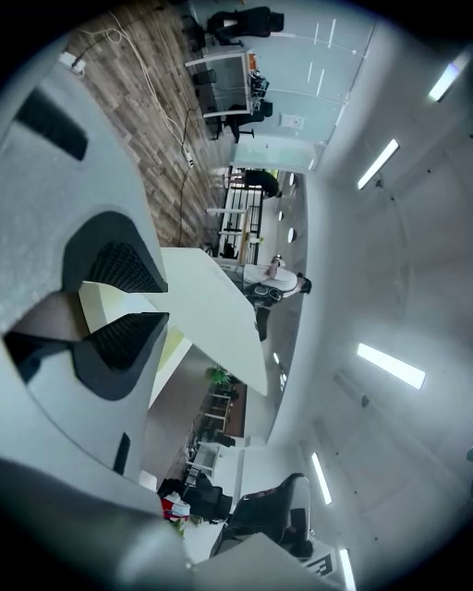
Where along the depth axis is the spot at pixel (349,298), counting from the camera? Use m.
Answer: About 2.81 m.
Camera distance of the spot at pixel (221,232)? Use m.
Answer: That's 3.05 m.
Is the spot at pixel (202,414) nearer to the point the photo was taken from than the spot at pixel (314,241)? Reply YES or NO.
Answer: NO
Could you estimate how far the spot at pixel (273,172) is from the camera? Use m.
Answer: 4.74 m, roughly.
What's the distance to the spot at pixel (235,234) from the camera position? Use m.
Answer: Roughly 3.04 m.
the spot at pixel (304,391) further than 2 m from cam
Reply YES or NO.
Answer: YES
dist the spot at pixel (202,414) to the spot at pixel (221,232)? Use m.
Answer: Roughly 5.19 m in a straight line.
